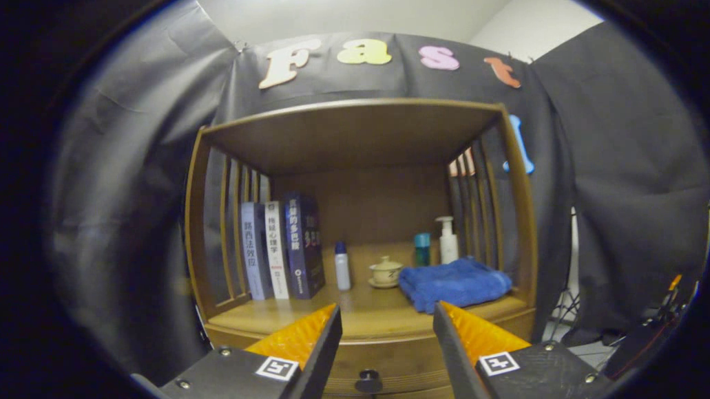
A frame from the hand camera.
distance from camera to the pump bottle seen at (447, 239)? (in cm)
52.4 centimetres
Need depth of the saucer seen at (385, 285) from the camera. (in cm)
48.6 centimetres
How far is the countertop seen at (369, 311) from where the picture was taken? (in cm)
35.3 centimetres
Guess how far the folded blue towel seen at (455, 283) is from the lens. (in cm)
32.5 centimetres
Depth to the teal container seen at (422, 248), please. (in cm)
51.8 centimetres
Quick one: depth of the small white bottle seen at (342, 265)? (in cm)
52.0 centimetres
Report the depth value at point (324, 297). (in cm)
45.9 centimetres
